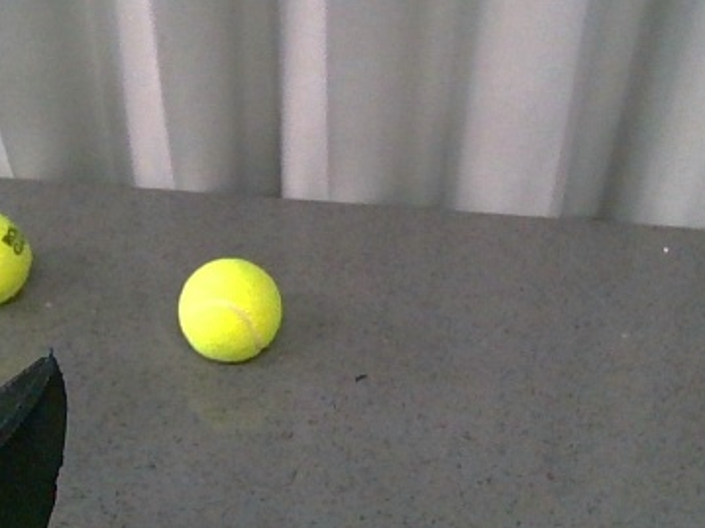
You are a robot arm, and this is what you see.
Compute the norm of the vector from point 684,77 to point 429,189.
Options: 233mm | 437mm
233mm
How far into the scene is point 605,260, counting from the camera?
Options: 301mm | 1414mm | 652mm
652mm
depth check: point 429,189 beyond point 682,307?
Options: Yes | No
Yes
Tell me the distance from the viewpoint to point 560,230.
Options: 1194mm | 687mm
687mm
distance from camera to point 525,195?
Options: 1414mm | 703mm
703mm
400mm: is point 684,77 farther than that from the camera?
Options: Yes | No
Yes
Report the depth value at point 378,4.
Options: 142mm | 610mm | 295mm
610mm
